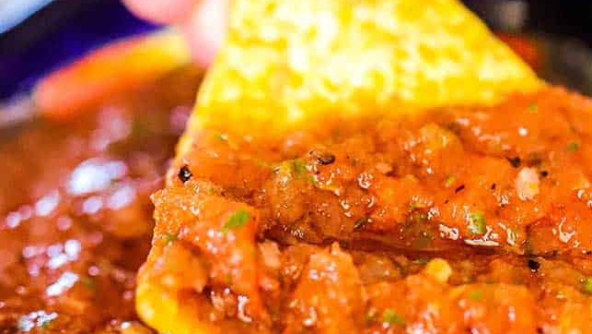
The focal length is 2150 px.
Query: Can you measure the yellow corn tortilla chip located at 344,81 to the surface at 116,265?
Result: Roughly 3.5 centimeters
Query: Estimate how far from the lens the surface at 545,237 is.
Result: Roughly 23.5 centimeters
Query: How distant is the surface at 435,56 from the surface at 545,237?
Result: Roughly 3.4 centimeters
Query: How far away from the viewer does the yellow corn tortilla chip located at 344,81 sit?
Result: Roughly 25.6 centimeters
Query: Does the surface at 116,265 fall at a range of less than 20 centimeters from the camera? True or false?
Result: False
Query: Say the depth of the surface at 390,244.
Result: Roughly 23.5 centimeters
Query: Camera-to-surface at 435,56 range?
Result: Roughly 25.9 centimeters
